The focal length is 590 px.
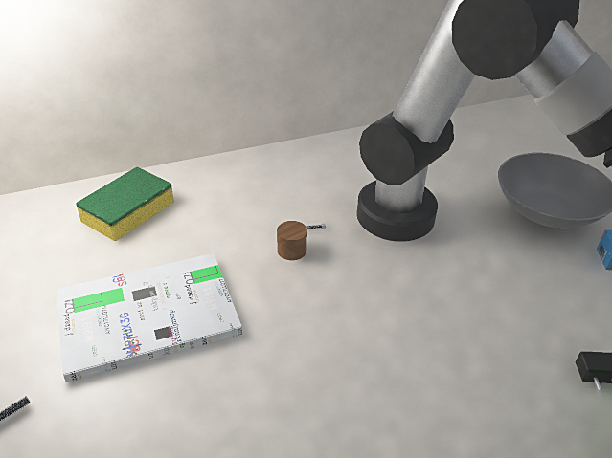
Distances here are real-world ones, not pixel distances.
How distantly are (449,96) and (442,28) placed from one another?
80 millimetres

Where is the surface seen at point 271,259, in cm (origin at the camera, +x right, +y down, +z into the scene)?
(-4.6, 4.1, 79.5)

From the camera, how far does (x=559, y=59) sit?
0.550 metres

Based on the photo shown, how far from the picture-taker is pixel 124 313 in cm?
69.9

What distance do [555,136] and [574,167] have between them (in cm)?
16.5

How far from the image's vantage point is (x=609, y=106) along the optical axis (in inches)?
21.69

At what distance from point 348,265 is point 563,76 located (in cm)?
35.6

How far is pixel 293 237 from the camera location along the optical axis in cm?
77.5

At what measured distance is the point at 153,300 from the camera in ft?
2.345

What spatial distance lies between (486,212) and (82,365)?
0.588m

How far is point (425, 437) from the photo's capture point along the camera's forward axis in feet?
1.964

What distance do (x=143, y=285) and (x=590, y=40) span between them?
968 millimetres

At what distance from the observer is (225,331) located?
68.2 cm

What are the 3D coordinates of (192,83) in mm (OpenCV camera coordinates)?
(-172, -220, 897)

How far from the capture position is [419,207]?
0.831 m

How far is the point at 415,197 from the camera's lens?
810mm

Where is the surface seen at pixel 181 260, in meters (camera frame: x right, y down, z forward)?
(-0.161, 0.041, 0.770)
